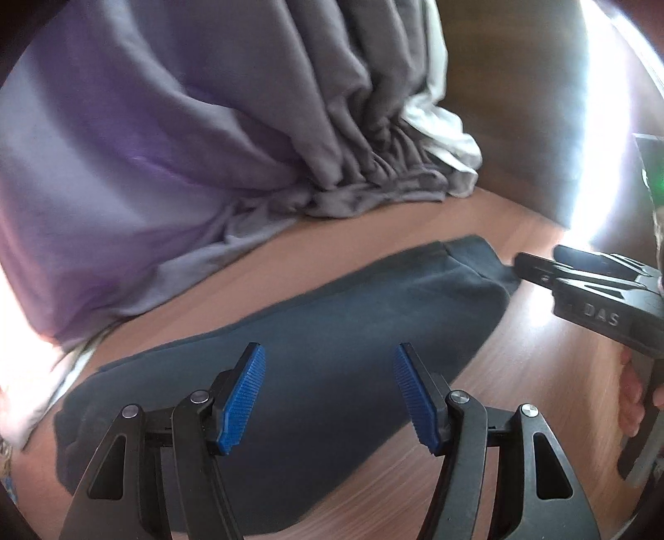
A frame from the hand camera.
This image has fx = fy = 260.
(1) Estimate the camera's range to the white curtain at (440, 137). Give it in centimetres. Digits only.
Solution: 33.2
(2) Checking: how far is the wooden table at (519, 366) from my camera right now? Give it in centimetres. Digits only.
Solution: 16.8
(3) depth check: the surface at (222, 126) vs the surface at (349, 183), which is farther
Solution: surface at (349, 183)
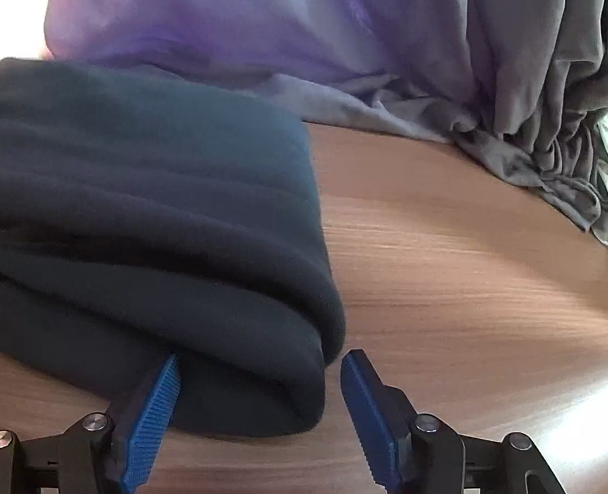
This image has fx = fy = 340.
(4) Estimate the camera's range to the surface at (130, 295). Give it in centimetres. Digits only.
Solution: 10.2
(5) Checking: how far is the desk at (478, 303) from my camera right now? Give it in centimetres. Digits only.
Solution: 21.4
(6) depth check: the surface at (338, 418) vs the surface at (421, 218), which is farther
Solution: surface at (421, 218)
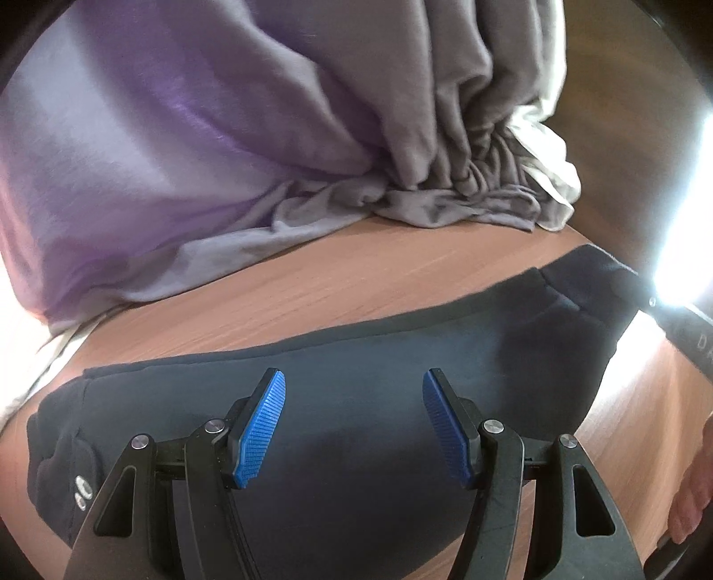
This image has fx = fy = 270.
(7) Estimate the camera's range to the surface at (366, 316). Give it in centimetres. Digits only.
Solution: 23.1
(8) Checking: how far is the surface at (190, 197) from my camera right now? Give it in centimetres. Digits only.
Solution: 23.1
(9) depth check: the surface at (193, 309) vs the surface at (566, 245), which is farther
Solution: surface at (566, 245)
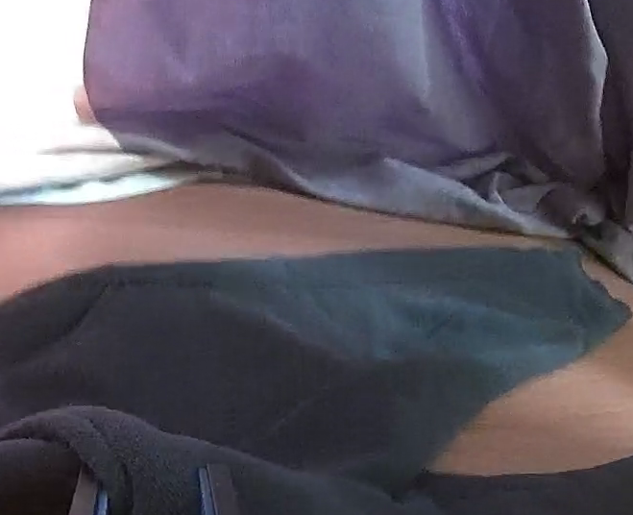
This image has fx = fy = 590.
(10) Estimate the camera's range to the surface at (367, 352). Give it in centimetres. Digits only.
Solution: 34.7
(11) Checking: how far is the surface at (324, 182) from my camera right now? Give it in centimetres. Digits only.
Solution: 53.1
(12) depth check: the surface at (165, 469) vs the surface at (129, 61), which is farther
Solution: surface at (129, 61)
